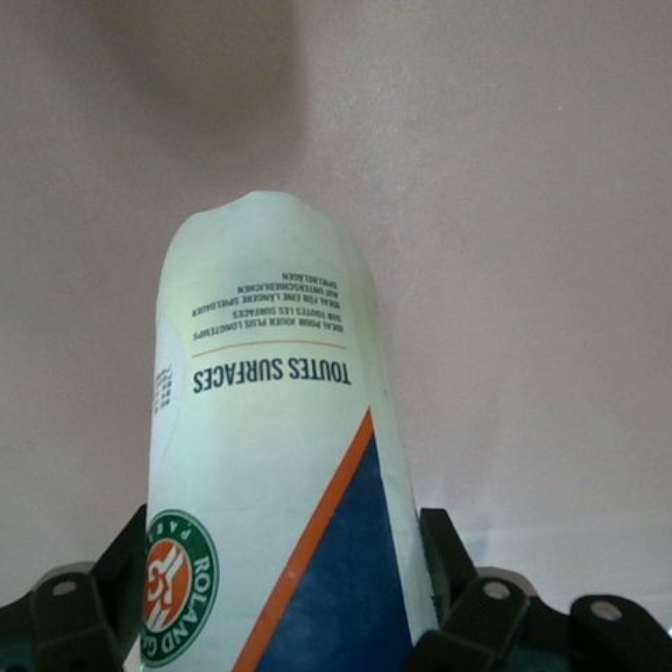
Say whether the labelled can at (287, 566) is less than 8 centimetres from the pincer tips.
yes

